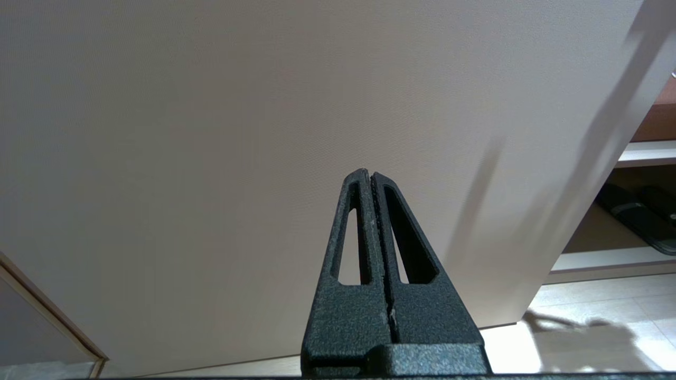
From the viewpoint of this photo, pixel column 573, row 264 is 93 cm away.
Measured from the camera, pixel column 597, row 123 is 49 cm away.
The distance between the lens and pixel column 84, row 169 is 43 cm.
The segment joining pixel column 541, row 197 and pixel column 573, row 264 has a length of 50 cm.
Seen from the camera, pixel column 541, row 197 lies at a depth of 57 cm.
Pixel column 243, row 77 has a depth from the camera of 38 cm.
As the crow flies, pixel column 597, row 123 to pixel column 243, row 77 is 49 cm.
